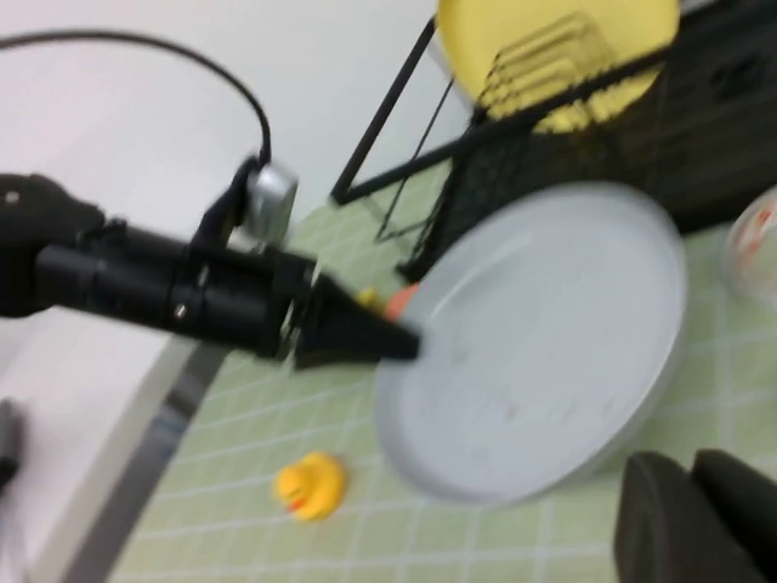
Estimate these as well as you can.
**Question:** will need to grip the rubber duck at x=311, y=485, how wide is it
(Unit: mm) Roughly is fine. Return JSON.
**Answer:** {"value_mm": 47}

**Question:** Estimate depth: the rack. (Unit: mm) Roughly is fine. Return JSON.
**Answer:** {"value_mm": 506}

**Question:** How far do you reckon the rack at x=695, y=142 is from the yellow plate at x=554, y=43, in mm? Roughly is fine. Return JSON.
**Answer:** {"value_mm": 152}

